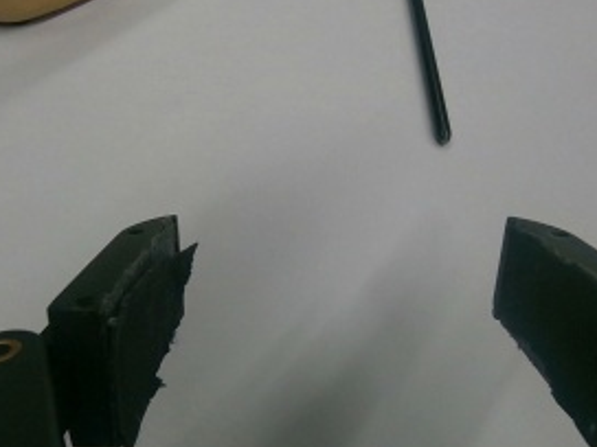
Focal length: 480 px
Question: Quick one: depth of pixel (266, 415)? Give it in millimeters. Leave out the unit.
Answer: 134

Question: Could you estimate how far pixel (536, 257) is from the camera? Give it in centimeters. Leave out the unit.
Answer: 8.6

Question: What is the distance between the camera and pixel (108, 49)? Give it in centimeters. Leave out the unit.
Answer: 20.2

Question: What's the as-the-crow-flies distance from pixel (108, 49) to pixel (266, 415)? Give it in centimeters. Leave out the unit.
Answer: 16.2

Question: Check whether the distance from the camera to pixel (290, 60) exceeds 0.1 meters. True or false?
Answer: True.

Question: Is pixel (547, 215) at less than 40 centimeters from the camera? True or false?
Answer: True.

